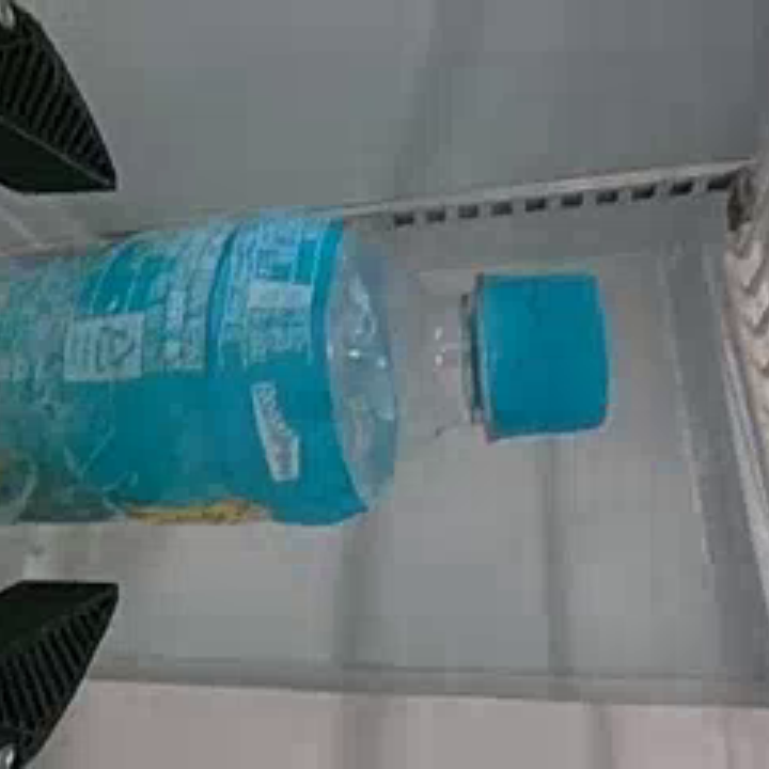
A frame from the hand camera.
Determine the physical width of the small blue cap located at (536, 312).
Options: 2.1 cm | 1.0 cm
2.1 cm
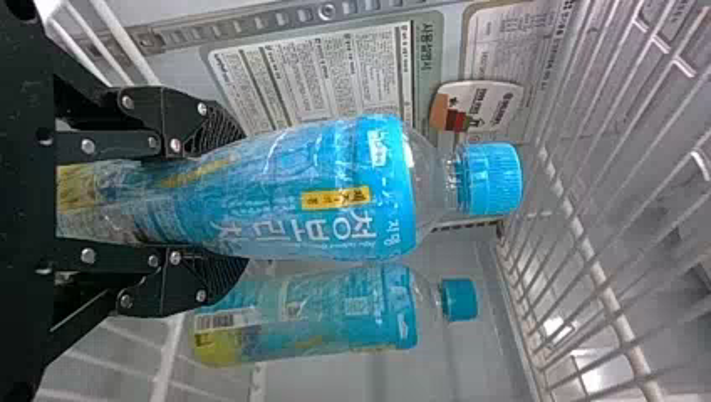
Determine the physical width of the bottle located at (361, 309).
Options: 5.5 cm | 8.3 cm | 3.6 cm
5.5 cm
